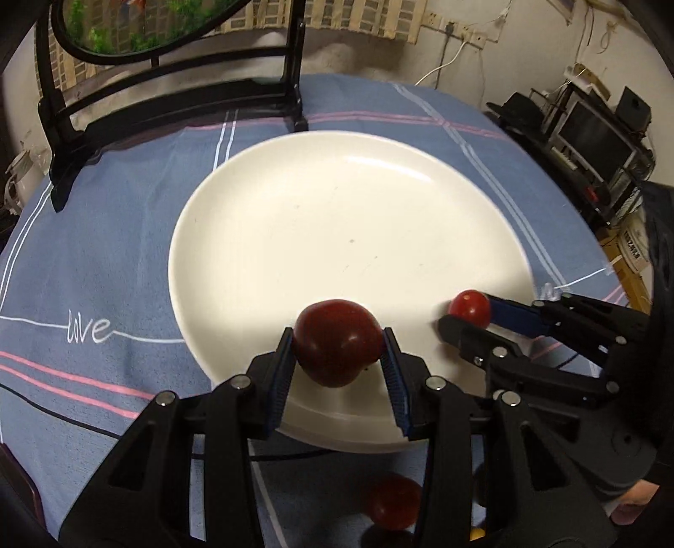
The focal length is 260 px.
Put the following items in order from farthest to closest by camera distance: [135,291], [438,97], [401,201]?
1. [438,97]
2. [401,201]
3. [135,291]

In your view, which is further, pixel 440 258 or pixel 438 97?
pixel 438 97

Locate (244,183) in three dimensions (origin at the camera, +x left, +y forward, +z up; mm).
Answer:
(72, 186, 65)

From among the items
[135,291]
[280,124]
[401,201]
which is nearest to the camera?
[135,291]

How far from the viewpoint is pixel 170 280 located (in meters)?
0.117

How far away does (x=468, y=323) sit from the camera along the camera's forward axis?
124 mm

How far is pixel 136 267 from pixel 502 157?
0.467 metres

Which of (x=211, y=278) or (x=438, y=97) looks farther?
(x=438, y=97)

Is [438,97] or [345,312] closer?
[345,312]

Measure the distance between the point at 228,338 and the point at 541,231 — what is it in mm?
326

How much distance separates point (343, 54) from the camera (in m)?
0.708

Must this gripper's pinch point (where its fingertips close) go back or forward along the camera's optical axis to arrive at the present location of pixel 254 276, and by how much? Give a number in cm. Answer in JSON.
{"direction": "forward", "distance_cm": 2.9}

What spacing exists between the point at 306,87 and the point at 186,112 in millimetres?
212

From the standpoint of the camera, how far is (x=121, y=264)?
0.489 ft

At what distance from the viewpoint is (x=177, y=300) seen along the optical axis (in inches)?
4.42

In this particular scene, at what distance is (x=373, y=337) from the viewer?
0.104 metres

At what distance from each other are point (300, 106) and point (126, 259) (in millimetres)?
237

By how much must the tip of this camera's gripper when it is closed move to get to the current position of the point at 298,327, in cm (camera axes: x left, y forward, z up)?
(1.6, -2.5, 1.0)

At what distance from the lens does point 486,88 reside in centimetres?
85.6

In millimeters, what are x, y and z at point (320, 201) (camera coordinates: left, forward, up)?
(13, 205, 53)

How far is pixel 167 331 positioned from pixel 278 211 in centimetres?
11.9

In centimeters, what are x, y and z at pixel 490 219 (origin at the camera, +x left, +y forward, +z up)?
(-13.6, 19.8, 4.2)

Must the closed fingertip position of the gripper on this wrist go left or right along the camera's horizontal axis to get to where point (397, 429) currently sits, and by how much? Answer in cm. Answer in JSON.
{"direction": "right", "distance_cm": 2.9}

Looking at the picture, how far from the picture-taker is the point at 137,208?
179mm

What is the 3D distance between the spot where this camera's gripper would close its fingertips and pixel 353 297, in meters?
0.037

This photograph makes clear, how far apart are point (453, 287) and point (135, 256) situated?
243 mm

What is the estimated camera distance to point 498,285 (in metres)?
0.173
